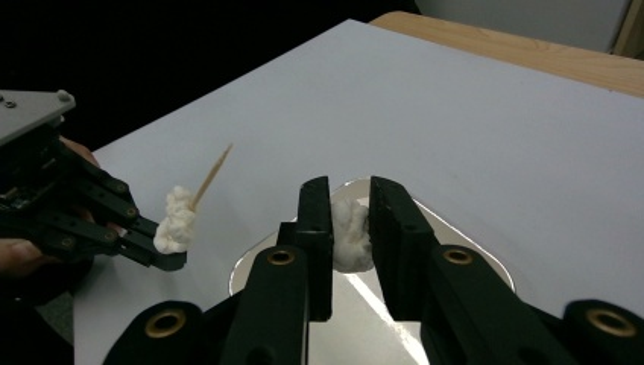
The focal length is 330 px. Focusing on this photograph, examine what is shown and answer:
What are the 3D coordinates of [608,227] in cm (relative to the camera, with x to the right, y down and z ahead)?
(19.2, 3.0, 21.9)

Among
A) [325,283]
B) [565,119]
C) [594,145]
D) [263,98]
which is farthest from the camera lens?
[263,98]

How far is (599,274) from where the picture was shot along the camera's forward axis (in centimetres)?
20.1

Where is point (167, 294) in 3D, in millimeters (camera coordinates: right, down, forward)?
(-126, 92, 271)

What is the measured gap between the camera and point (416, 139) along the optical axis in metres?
0.327

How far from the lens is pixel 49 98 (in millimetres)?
181

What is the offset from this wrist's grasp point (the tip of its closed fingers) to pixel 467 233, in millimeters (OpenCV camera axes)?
(90, 28, 110)

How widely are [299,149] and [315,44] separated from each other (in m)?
0.269

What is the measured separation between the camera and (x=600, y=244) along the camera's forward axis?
0.213m

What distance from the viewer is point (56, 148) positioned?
0.202m

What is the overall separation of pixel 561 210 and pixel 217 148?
0.348m

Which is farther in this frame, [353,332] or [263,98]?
[263,98]

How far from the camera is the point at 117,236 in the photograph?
21.1 cm

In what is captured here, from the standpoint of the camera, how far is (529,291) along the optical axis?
0.204 m

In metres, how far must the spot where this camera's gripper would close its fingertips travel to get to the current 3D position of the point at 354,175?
0.202

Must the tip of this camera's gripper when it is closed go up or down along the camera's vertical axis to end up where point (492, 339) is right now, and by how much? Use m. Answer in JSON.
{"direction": "down", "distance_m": 0.016}

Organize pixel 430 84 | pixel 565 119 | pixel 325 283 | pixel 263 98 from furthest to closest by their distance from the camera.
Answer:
pixel 263 98
pixel 430 84
pixel 565 119
pixel 325 283

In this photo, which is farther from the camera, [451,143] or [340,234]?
[451,143]

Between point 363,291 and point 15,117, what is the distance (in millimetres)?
225

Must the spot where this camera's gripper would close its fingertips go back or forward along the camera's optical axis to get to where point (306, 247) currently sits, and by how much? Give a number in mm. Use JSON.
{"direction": "back", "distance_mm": 36}

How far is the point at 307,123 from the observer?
392 millimetres

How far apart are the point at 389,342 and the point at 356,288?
4.2cm

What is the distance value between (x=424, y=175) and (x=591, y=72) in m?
0.228

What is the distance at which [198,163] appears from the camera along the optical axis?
391 mm

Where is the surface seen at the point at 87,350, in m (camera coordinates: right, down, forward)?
(-0.180, 0.129, 0.252)

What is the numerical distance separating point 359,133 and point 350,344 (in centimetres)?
21.6

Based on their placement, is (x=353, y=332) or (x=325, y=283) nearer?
(x=325, y=283)
